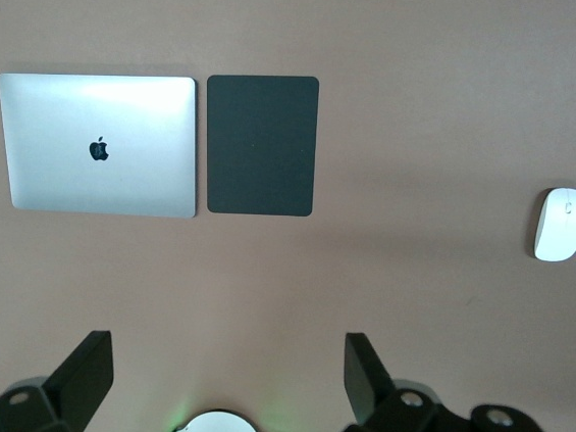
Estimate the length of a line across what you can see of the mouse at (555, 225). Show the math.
Actual span ≈ 10.9 cm
Edge pixels: (555, 189), (555, 260)
Span in pixels = 260 - 189 = 71 px
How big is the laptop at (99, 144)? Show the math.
Actual span ≈ 30.4 cm
Edge pixels: (5, 143), (194, 147)
Span in pixels = sqrt((194 - 5)^2 + (147 - 143)^2) = 189 px
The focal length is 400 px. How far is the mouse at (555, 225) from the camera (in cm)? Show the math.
Depth = focal length * actual span / span in pixels = 400 * 10.9 / 71 = 61.4 cm
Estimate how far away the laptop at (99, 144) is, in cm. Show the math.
Depth = focal length * actual span / span in pixels = 400 * 30.4 / 189 = 64.3 cm
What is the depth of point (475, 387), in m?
0.67
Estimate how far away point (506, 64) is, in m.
0.55
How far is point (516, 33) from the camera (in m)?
0.54
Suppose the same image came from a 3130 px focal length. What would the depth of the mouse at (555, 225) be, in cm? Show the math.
Depth = focal length * actual span / span in pixels = 3130 * 10.9 / 71 = 480.5 cm
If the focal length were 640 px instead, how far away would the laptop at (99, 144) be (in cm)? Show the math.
Depth = focal length * actual span / span in pixels = 640 * 30.4 / 189 = 102.9 cm
